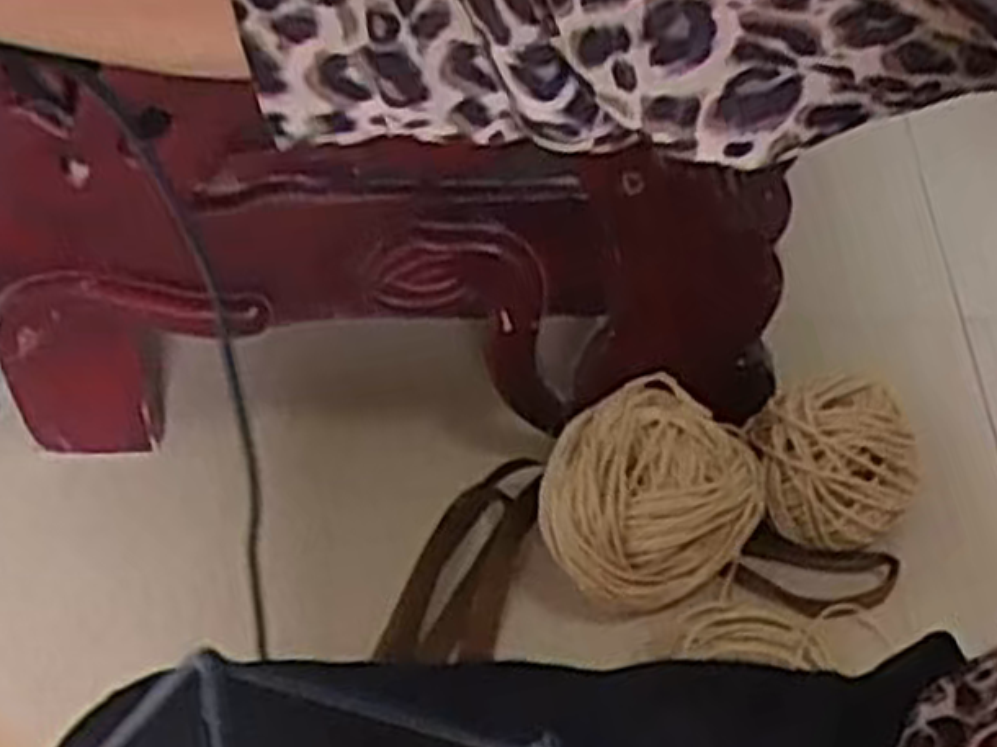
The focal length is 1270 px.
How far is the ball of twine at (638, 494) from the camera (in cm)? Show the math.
Endpoints: (565, 576), (737, 429)
Physical span: about 18.3 cm
Span in the image = sqrt((737 - 565)^2 + (576 - 429)^2) = 226 px
Distance = focal length * physical span / span in the image = 1270 * 18.3 / 226 = 102.8 cm
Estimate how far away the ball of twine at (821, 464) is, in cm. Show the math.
Endpoints: (831, 376), (831, 552)
Physical span: about 14.8 cm
Span in the image = 552 - 376 = 176 px
Distance = focal length * physical span / span in the image = 1270 * 14.8 / 176 = 106.8 cm
